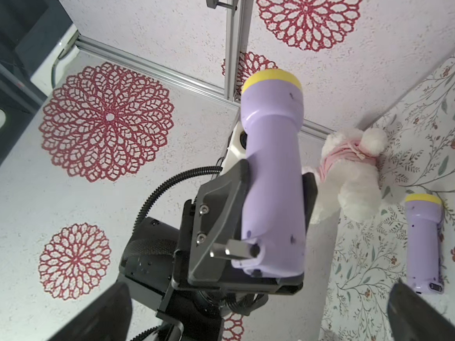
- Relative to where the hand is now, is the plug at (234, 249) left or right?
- left
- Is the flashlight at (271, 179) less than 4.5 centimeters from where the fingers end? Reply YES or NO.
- NO
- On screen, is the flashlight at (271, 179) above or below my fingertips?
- above
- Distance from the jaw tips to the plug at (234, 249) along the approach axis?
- 0.034 meters
